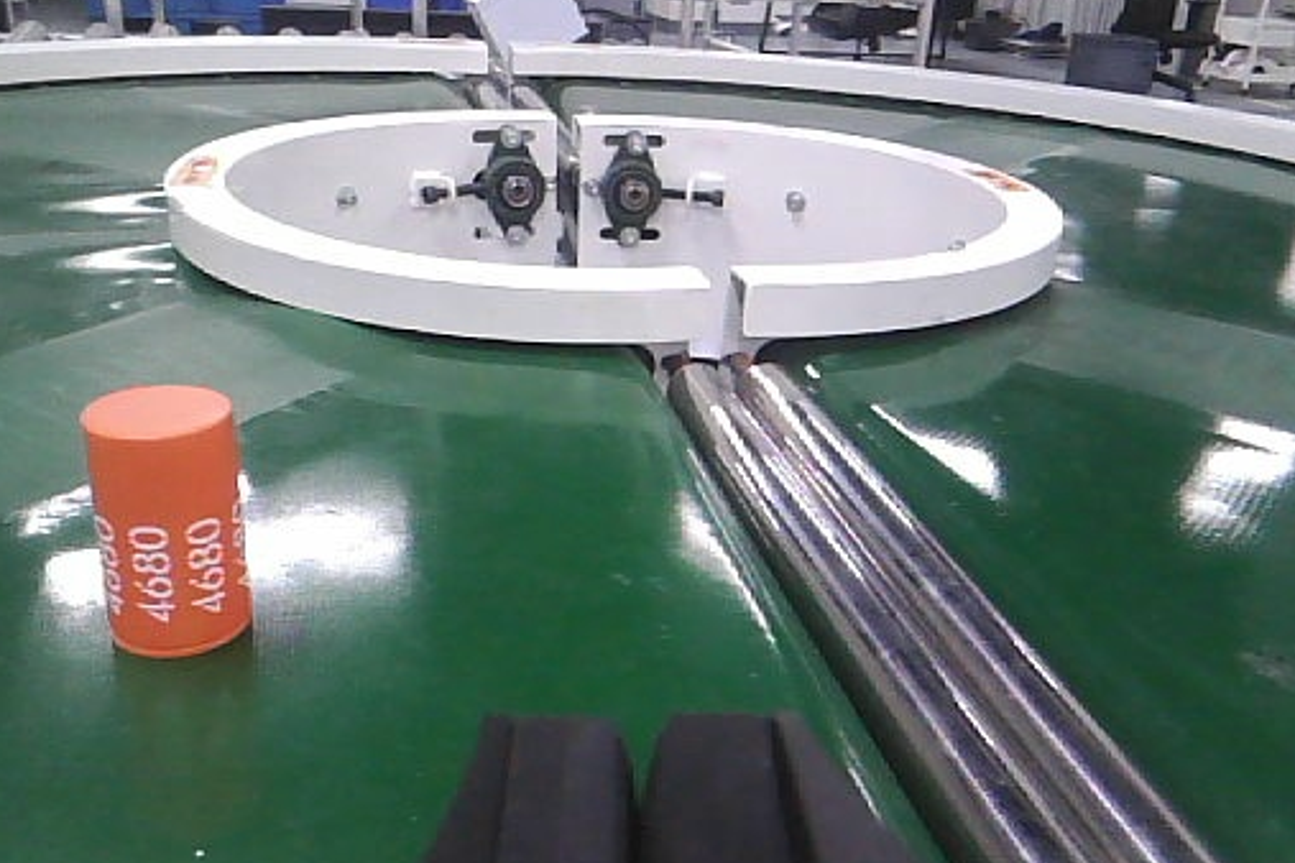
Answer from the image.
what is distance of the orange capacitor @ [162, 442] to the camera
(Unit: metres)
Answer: 0.383 metres
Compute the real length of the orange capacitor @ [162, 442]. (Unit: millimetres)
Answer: 88 millimetres
